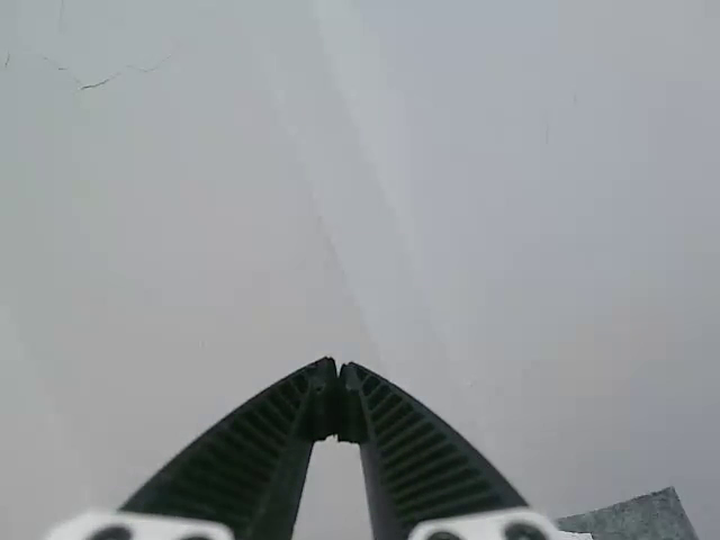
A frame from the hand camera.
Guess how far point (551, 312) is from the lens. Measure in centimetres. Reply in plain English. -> Looks like 42.6 centimeters.
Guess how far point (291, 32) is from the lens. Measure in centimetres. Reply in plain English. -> Looks like 43.0 centimeters.
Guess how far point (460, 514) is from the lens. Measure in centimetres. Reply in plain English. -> Looks like 8.0 centimeters.
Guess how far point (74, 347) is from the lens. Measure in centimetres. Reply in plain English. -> Looks like 50.3 centimeters.
